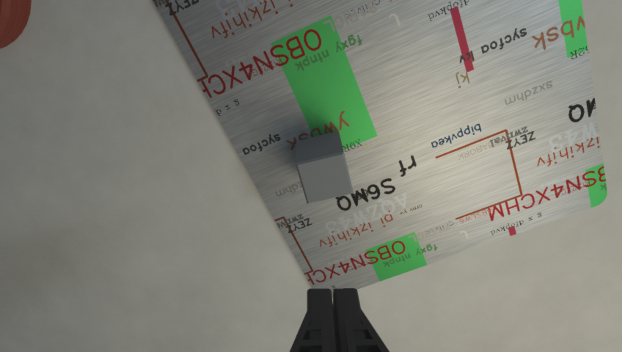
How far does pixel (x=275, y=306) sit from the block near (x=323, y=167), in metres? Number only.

0.175

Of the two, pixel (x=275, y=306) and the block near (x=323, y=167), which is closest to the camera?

block near (x=323, y=167)

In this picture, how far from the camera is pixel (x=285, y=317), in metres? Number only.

0.371

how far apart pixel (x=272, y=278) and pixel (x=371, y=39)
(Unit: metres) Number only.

0.219

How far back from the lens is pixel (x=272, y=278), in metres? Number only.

0.351

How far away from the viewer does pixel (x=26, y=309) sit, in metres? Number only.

0.362

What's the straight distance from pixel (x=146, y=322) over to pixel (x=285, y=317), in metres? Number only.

0.133

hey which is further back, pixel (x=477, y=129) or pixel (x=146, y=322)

pixel (x=146, y=322)

